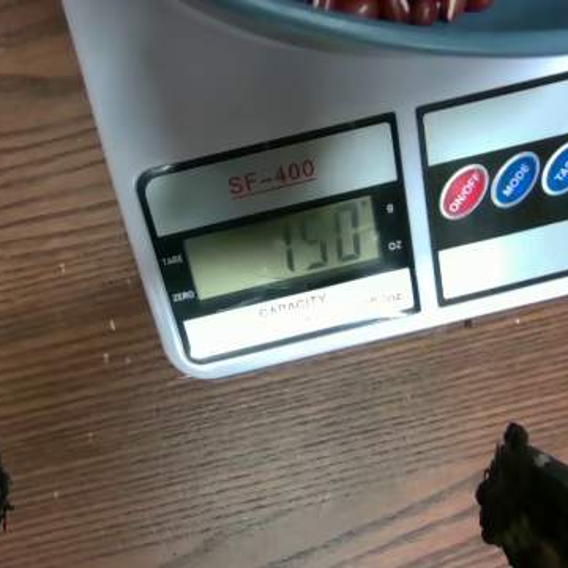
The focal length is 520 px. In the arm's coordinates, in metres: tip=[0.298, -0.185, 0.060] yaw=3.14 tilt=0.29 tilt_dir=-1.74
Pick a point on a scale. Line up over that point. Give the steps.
Scale: at (294, 253)
Spot straight below the gripper: (243, 370)
Gap right in the picture: about 0.013 m
Gap up in the picture: about 0.035 m
Picture right, in the arm's axes = (cos(yaw), sin(yaw)) = (cos(3.14), sin(3.14)) = (-1.000, 0.002)
Picture up, in the arm's axes = (-sin(yaw), cos(yaw)) = (-0.002, -1.000)
Move = gap right * picture right + gap up * picture up = 0.013 * (-1.000, 0.002) + 0.035 * (-0.002, -1.000) = (-0.013, -0.035) m
Target = tip + move = (0.298, -0.185) + (-0.013, -0.035) = (0.285, -0.220) m
Length of the move = sqrt((-0.013)^2 + (-0.035)^2) = 0.037 m
Already lined up (within 0.02 m)? 0.037 >= 0.02, so no
